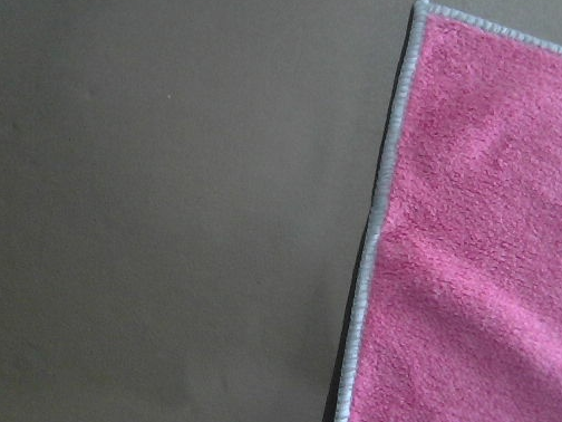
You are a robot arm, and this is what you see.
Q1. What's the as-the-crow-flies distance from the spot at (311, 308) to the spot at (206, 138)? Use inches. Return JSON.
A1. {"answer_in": 3.1}

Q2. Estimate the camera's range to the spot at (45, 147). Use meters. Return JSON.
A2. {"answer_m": 0.199}

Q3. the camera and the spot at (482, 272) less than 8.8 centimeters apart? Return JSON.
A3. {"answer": false}

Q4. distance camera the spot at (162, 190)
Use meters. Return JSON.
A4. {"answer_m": 0.203}

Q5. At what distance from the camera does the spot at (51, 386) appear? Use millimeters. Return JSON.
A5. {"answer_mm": 189}

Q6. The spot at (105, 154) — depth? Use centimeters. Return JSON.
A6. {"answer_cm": 20.1}

